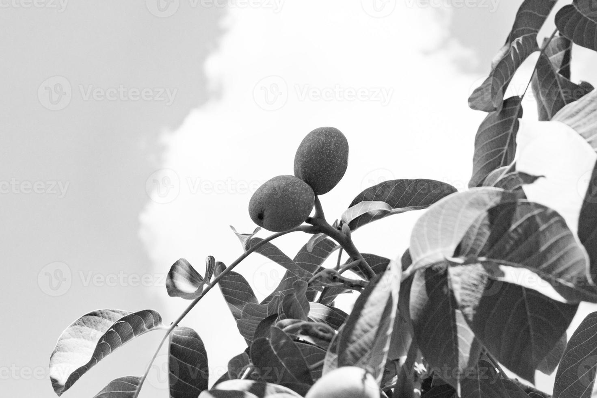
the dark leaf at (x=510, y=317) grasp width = 5.4 centimeters.
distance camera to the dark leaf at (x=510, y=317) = 49.0 centimeters.
